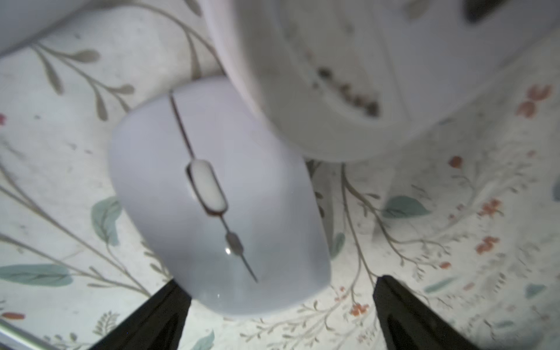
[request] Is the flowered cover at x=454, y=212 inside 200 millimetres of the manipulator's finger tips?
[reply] yes
